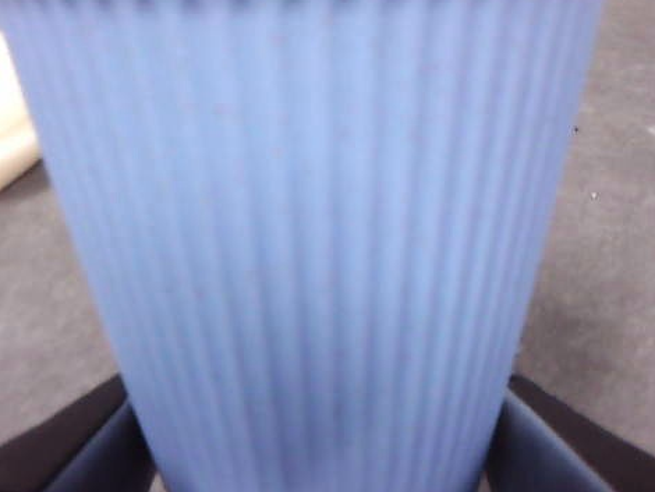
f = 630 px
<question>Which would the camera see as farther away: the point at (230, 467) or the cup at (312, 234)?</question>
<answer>The point at (230, 467).</answer>
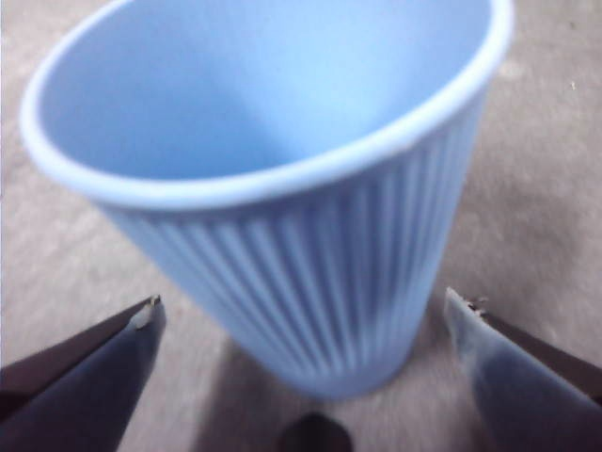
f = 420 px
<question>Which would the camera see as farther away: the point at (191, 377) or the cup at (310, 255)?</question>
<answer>The point at (191, 377).</answer>
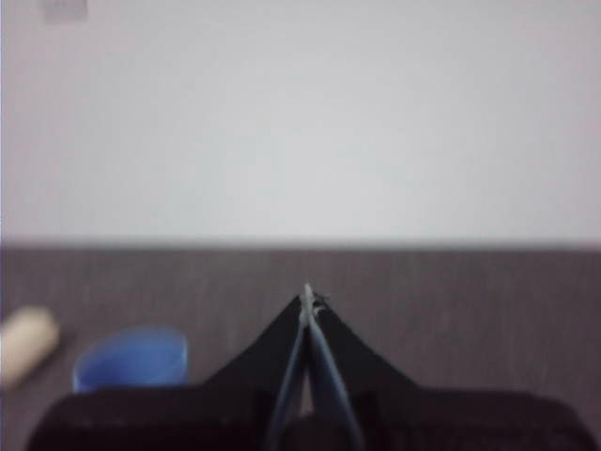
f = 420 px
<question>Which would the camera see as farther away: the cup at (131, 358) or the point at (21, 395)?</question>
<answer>The point at (21, 395).</answer>
